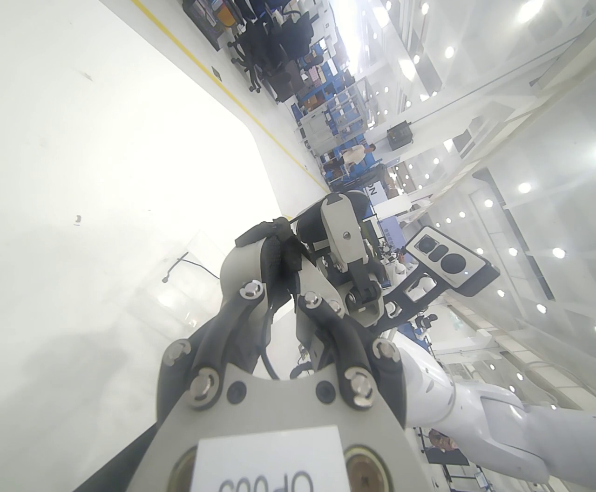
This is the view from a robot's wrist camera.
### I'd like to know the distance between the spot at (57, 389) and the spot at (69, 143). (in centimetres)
23.4

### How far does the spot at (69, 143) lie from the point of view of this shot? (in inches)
8.7

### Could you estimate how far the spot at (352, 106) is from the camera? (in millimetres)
4691

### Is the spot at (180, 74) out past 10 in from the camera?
Yes

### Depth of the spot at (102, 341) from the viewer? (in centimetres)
18.9

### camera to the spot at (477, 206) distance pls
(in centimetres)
544.6

